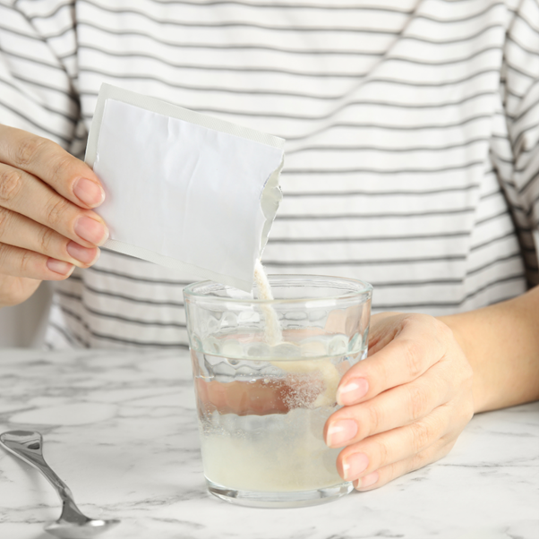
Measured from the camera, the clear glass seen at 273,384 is 16.0 inches away.
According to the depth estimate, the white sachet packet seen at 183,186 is 16.8 inches from the camera.
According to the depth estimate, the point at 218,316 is 16.3 inches from the camera.
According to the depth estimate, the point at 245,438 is 16.1 inches from the camera.
